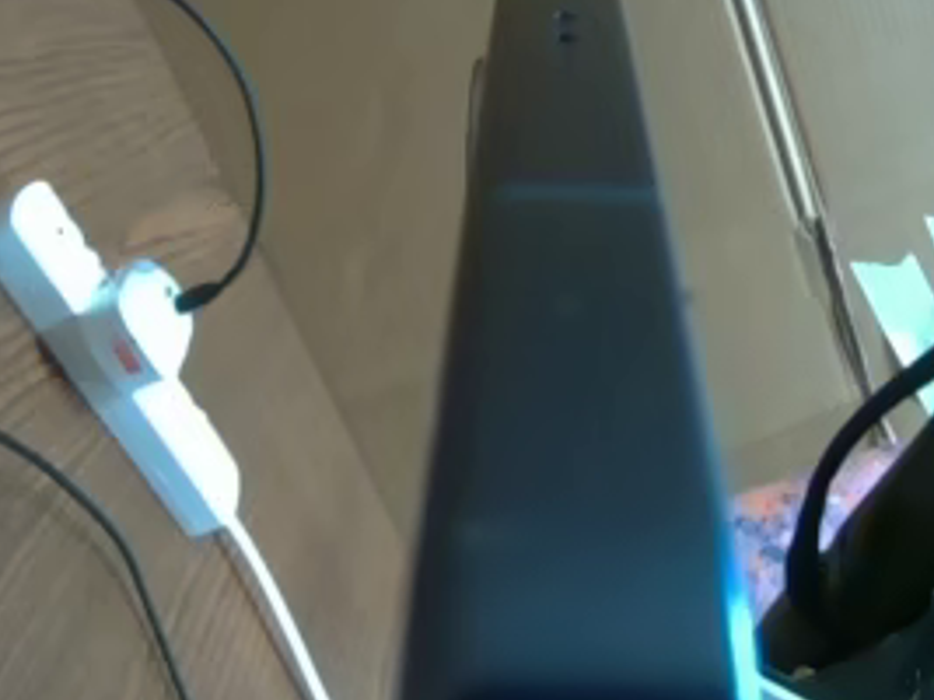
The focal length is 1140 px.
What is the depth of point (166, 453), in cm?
60.3
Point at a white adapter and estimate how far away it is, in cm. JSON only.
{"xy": [106, 316], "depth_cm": 54.3}
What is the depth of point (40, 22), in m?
0.690
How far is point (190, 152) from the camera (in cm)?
87.6
